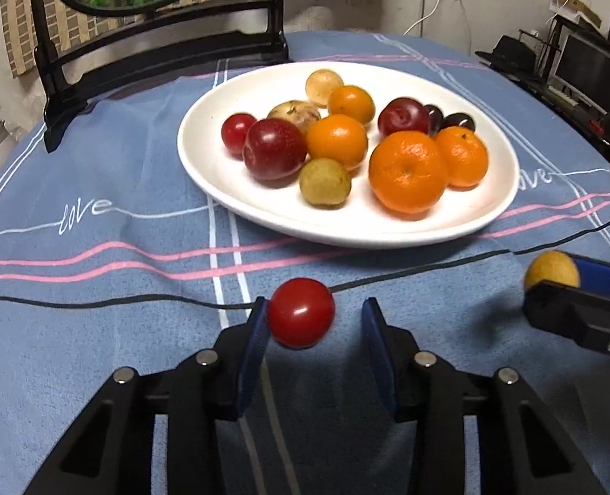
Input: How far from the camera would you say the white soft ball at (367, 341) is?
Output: white soft ball not found
Input: How far away does the red cherry tomato at (300, 313) sit from the point where this was shot?
Output: 11.0 cm
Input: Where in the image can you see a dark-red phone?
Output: dark-red phone not visible
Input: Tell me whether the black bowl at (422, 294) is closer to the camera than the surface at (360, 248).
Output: can't see any black bowl
